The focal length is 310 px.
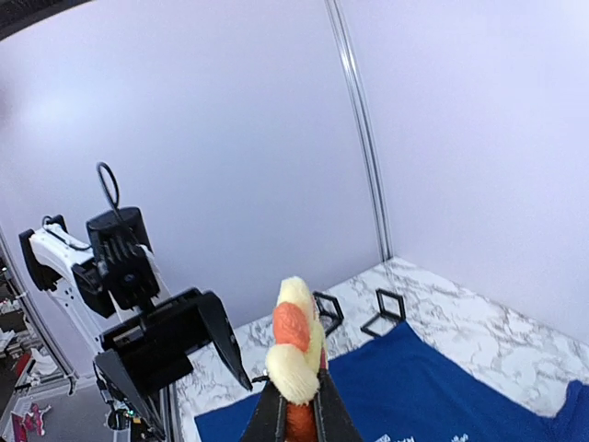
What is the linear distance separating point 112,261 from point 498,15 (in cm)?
62.6

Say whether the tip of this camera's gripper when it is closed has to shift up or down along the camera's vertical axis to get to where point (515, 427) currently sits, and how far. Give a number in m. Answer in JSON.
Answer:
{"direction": "down", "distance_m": 0.254}

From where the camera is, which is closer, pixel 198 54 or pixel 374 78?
pixel 198 54

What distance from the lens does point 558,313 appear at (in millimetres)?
440

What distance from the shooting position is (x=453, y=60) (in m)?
0.511

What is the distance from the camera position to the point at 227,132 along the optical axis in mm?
729

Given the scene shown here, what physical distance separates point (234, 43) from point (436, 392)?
2.830 ft

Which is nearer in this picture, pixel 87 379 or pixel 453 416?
pixel 453 416

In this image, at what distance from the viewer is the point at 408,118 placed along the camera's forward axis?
0.696m

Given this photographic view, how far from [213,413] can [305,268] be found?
47.5 centimetres

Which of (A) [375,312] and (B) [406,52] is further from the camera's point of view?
(A) [375,312]

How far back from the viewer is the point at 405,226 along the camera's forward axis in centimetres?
85.3

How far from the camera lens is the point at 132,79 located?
618 millimetres

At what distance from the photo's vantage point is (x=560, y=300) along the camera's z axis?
1.415ft

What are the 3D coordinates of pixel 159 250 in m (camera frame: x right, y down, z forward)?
(-0.332, 0.076, 0.721)

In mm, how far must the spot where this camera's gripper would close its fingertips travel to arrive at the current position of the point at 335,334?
619

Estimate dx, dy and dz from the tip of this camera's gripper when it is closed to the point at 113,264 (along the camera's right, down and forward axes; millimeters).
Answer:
(-113, -25, 77)

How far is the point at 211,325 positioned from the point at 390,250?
31.89 inches

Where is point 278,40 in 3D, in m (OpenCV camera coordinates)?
(-0.044, -0.466, 0.724)

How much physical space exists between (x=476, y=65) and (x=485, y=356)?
540 millimetres

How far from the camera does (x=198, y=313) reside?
24.5 centimetres

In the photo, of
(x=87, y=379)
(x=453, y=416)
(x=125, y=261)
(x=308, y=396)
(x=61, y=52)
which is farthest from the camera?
(x=87, y=379)

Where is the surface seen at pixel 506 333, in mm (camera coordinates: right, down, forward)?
(420, 226, 499)

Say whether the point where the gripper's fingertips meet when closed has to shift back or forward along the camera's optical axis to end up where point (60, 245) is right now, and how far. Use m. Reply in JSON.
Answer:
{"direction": "forward", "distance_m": 0.275}

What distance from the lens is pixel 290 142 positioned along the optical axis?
0.793 m

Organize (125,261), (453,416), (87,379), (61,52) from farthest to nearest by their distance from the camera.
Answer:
1. (87,379)
2. (61,52)
3. (453,416)
4. (125,261)

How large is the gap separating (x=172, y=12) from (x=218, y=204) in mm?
504
